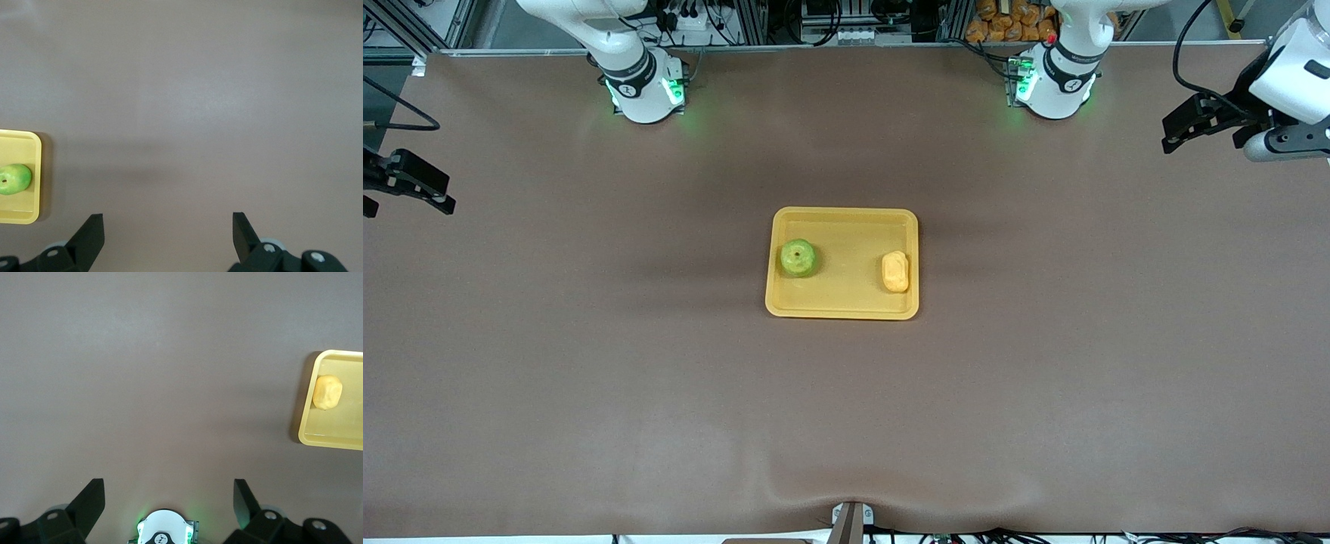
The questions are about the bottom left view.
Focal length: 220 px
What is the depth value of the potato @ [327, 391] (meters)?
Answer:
0.562 m
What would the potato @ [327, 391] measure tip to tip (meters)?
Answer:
0.090 m
